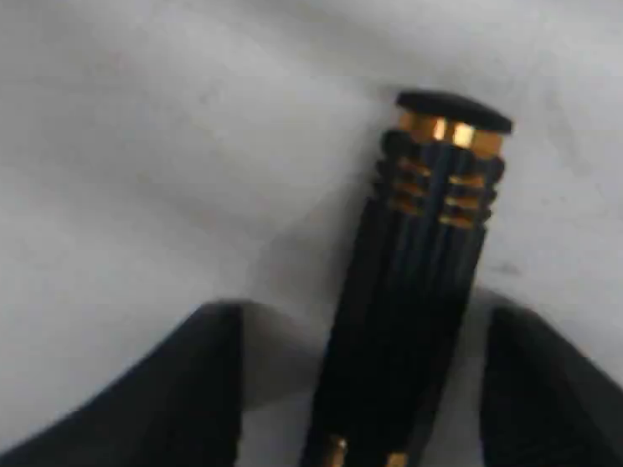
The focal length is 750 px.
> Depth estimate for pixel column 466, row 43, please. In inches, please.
4.5in
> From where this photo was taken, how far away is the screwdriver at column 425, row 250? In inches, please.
4.1in
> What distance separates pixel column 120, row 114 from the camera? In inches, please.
4.7in
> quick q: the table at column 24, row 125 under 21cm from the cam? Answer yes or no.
yes
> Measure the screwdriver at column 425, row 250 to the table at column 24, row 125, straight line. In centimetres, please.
6.7cm
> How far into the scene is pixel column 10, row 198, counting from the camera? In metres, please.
0.123m
